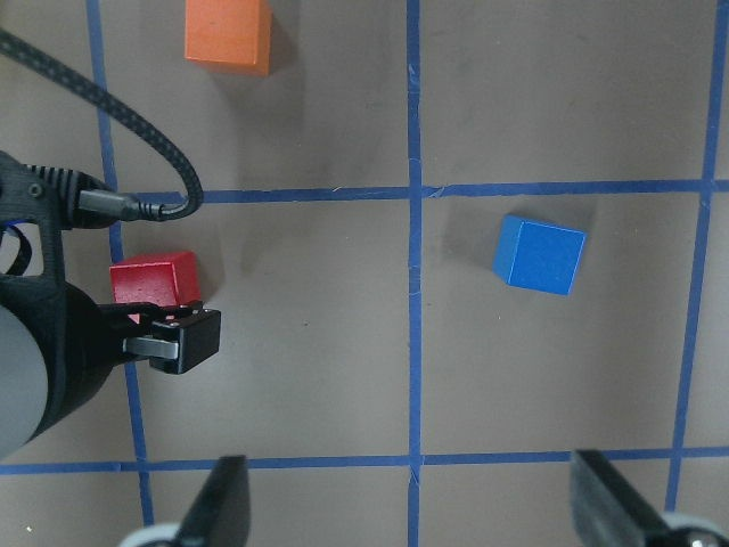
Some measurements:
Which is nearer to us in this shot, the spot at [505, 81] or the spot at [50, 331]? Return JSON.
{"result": "spot at [50, 331]"}
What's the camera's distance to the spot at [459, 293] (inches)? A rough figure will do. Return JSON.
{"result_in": 18}
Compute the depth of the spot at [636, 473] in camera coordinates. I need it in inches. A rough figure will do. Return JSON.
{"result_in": 19}
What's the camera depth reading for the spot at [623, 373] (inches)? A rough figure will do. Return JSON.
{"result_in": 18}
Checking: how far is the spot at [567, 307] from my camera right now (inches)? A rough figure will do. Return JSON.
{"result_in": 18}
